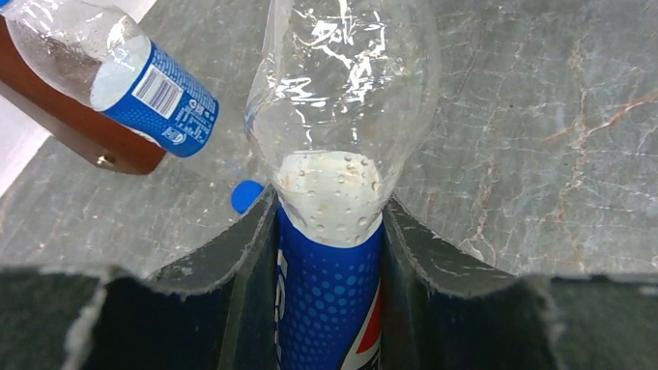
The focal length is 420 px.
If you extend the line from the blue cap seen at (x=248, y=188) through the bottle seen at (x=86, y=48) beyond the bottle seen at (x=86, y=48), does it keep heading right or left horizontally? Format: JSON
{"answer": "left"}
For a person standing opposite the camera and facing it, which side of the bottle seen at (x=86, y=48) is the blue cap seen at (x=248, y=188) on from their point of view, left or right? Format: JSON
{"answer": "left"}
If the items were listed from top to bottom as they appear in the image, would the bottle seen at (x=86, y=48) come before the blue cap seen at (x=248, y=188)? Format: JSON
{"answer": "yes"}
